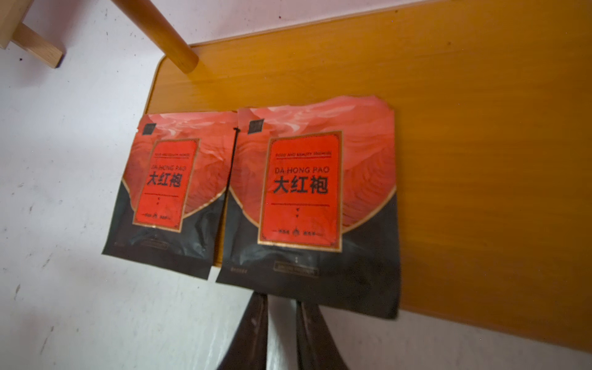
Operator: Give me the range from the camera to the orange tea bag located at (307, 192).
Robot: The depth is 9.6cm.
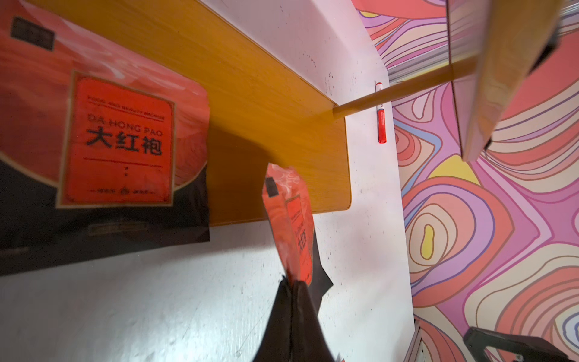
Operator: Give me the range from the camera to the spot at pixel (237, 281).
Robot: The depth is 14.0cm.
